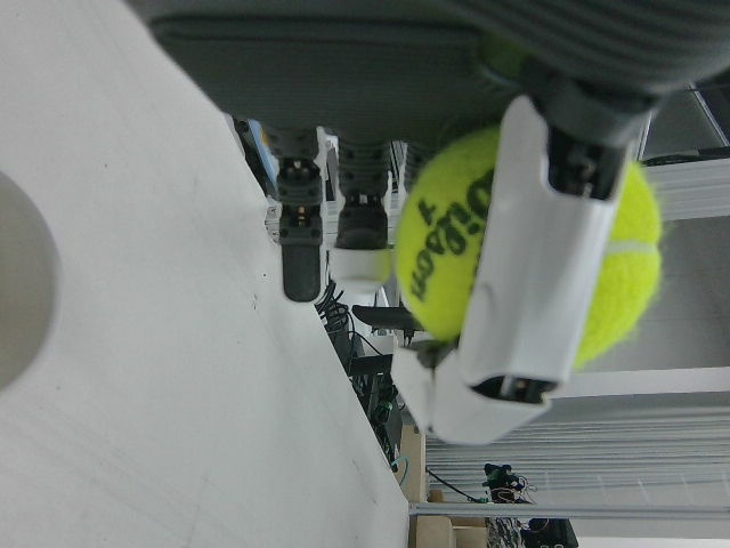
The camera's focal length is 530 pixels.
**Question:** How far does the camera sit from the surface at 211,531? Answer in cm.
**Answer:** 51 cm

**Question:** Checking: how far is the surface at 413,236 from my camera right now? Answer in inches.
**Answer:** 5 in

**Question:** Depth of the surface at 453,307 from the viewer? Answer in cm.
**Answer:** 12 cm

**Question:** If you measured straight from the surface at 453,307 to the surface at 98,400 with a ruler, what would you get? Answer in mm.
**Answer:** 335 mm

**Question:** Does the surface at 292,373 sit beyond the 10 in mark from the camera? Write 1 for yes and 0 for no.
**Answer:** 1

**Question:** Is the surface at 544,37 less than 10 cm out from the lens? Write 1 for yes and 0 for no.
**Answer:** 1

